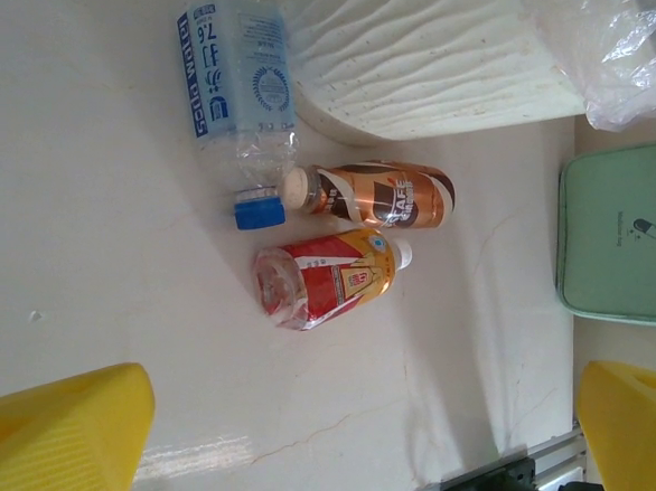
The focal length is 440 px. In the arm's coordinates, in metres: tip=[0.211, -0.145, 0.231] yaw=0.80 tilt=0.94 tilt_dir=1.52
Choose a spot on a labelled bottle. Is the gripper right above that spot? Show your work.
Labelled bottle: pixel (312, 281)
Going straight down, the gripper lands at: (88, 317)
Error right in the picture ~ 0.116 m
Error up in the picture ~ 0.019 m
Picture right, in the arm's axes = (cos(yaw), sin(yaw)) = (cos(0.80), sin(0.80)) = (0.697, 0.717)
Picture up, in the arm's axes = (-sin(yaw), cos(yaw)) = (-0.717, 0.697)
Move = error right * picture right + error up * picture up = 0.116 * (0.697, 0.717) + 0.019 * (-0.717, 0.697) = (0.067, 0.096) m
Target = tip + move = (0.211, -0.145) + (0.067, 0.096) = (0.278, -0.049) m
Length of the move = sqrt(0.067**2 + 0.096**2) = 0.117 m
Lined up (within 0.02 m)? 0.117 >= 0.02, so no
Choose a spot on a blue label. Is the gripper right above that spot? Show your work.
Blue label: pixel (183, 24)
Going straight down, the gripper lands at: (88, 317)
Error right in the picture ~ 0.037 m
Error up in the picture ~ 0.179 m
Picture right, in the arm's axes = (cos(yaw), sin(yaw)) = (cos(0.80), sin(0.80)) = (0.697, 0.717)
Picture up, in the arm's axes = (-sin(yaw), cos(yaw)) = (-0.717, 0.697)
Move = error right * picture right + error up * picture up = 0.037 * (0.697, 0.717) + 0.179 * (-0.717, 0.697) = (-0.103, 0.151) m
Target = tip + move = (0.211, -0.145) + (-0.103, 0.151) = (0.108, 0.006) m
Length of the move = sqrt((-0.103)**2 + 0.151**2) = 0.183 m
Lined up (within 0.02 m)? 0.183 >= 0.02, so no
